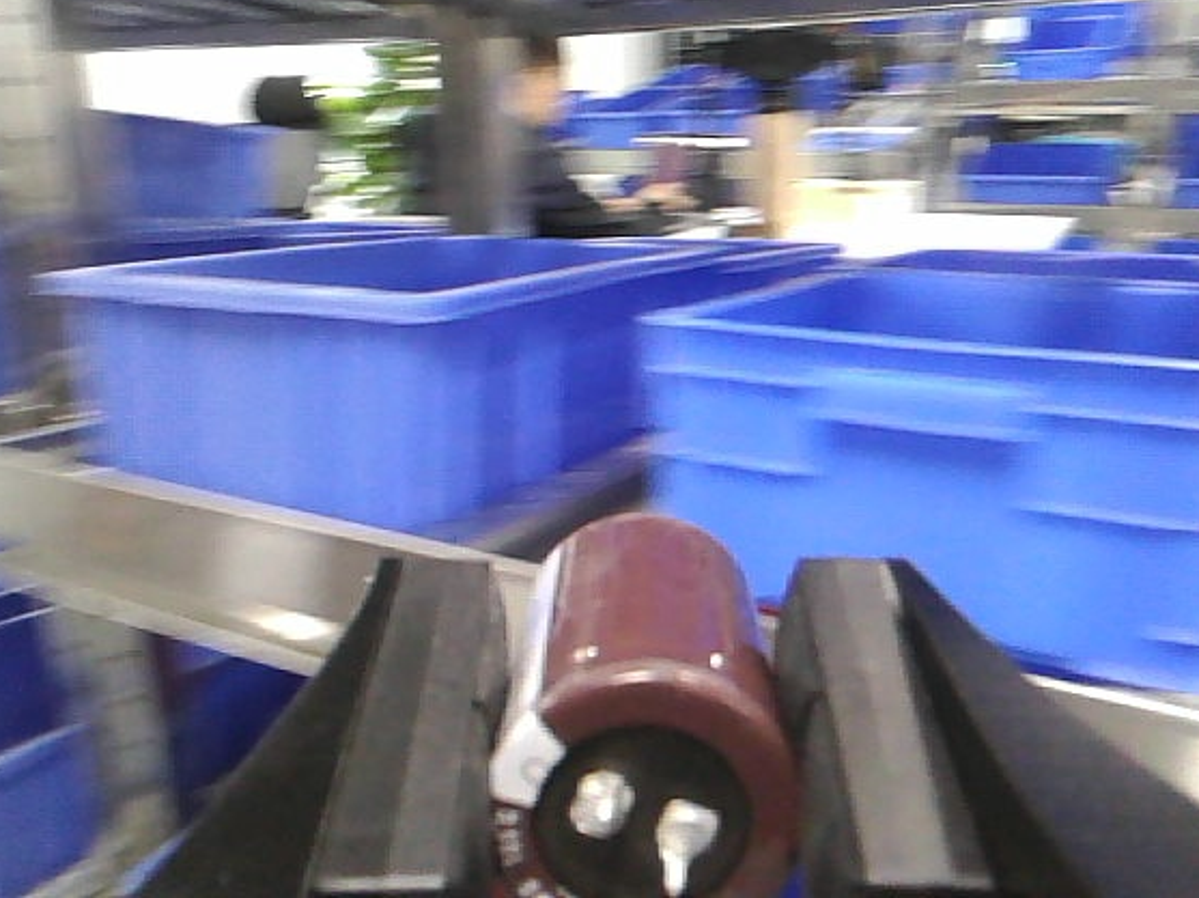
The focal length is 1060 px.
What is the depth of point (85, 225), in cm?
85.2
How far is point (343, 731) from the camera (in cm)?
8.6
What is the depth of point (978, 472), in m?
0.513
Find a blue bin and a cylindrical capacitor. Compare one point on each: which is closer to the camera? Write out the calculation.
Blue bin: at (829, 412), depth ≈ 53.7 cm
Cylindrical capacitor: at (644, 763), depth ≈ 9.7 cm
Compare the depths: 9.7 < 53.7
Closer to the camera: cylindrical capacitor
